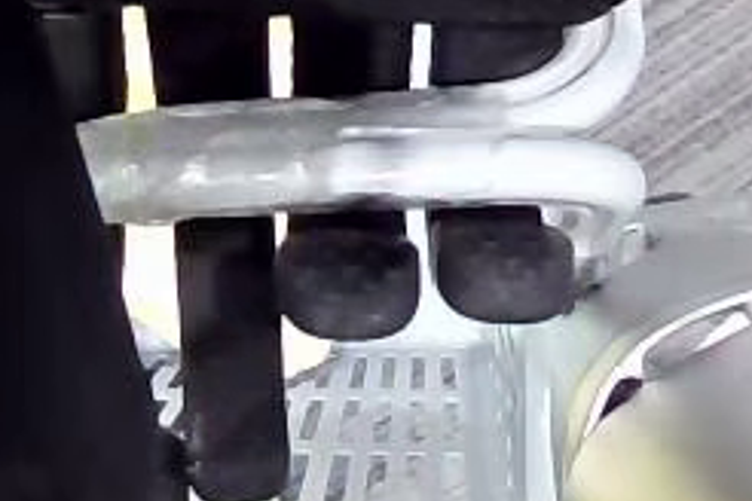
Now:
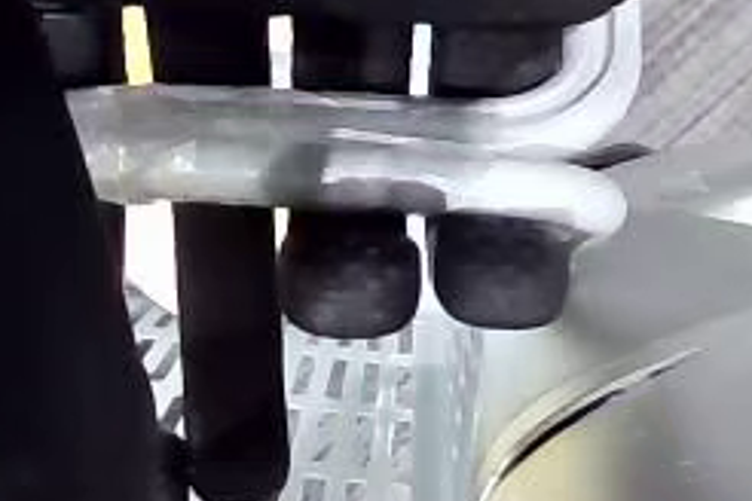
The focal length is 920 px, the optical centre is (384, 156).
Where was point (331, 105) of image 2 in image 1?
moved
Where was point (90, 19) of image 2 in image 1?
on the gripper
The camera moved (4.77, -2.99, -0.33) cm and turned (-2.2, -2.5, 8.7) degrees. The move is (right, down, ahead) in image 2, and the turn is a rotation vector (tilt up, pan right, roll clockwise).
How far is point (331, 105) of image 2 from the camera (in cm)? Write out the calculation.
Match in image 1: it moved, so can't triangulate
Depth by eye ~ 9.4 cm
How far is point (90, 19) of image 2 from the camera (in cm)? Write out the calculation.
Match in image 1: it moves with the camera, so can't triangulate
Depth by eye ~ 8.8 cm
